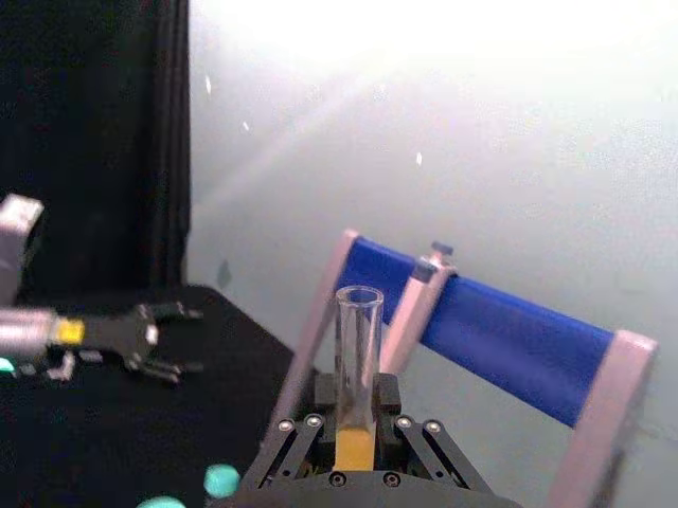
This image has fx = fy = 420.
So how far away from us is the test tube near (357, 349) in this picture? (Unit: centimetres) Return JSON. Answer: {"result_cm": 13.6}
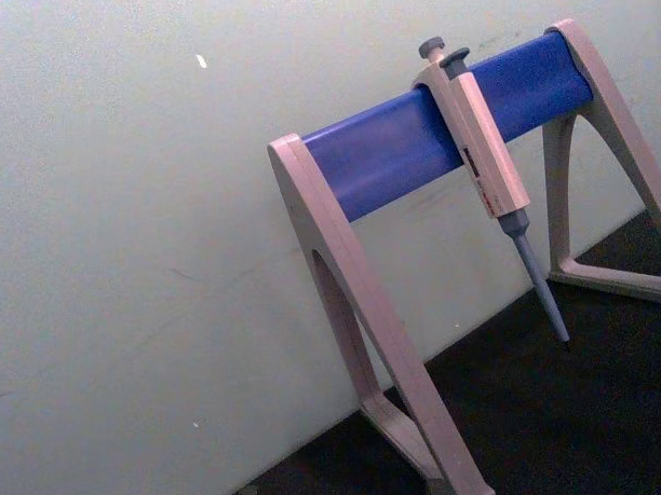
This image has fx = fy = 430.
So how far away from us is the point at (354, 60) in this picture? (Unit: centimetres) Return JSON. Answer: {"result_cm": 39.4}
